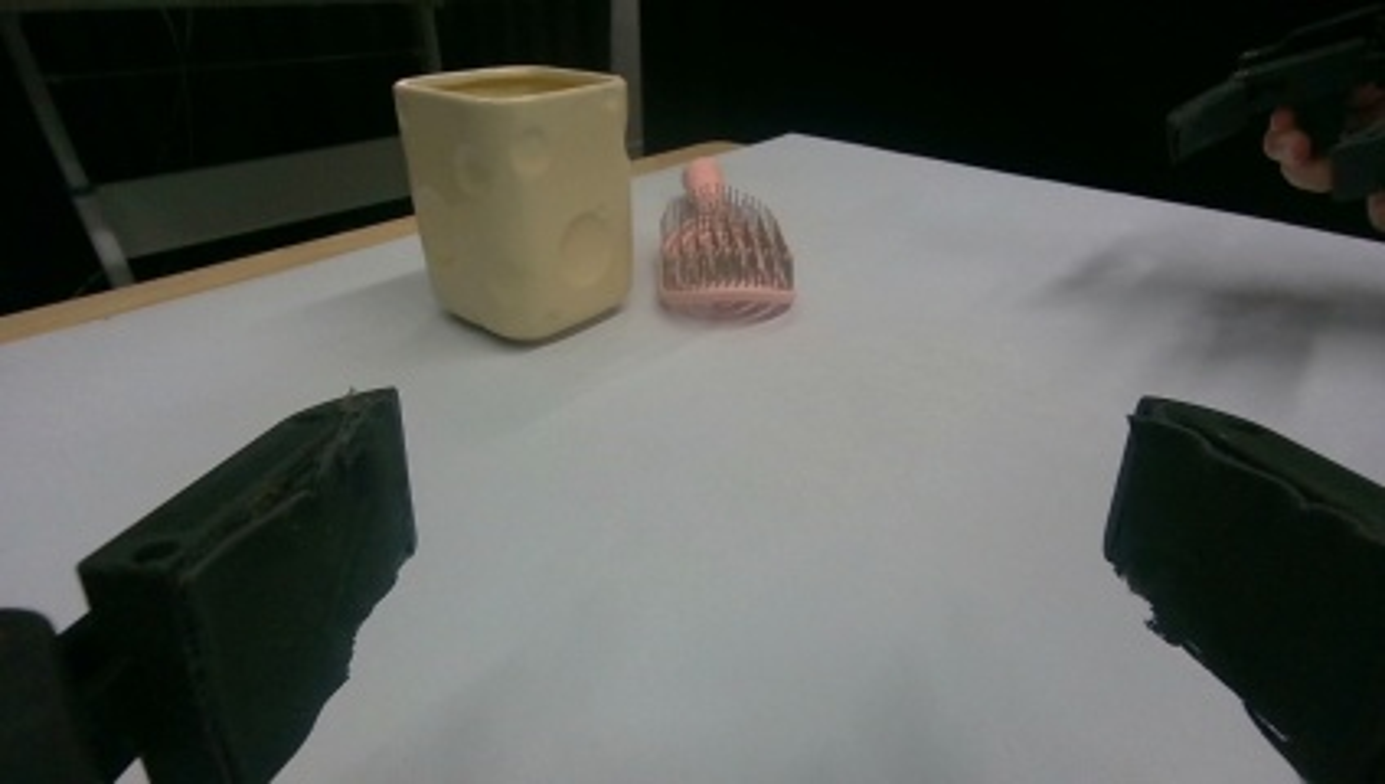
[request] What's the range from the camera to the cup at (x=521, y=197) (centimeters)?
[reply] 29.2 centimeters.
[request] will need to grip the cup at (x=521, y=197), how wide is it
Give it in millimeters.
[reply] 97 millimeters.
